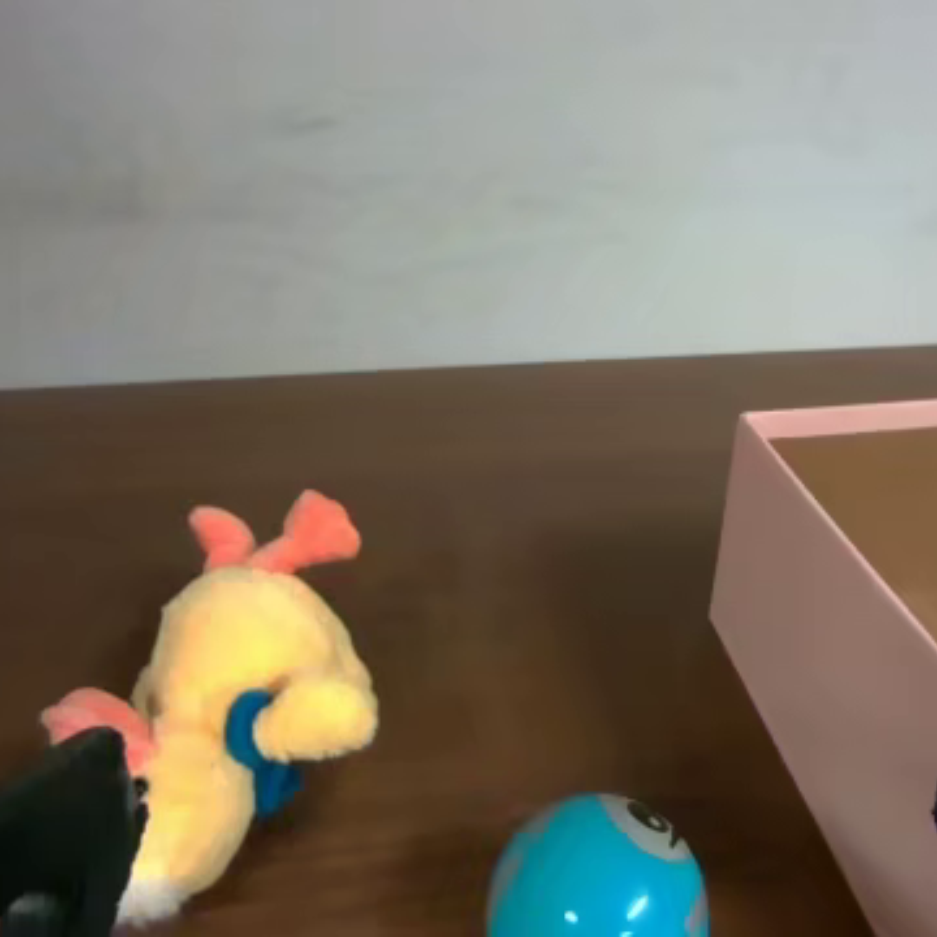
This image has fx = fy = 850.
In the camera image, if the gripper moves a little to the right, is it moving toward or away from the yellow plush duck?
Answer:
away from
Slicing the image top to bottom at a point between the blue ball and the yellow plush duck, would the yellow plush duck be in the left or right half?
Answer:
left
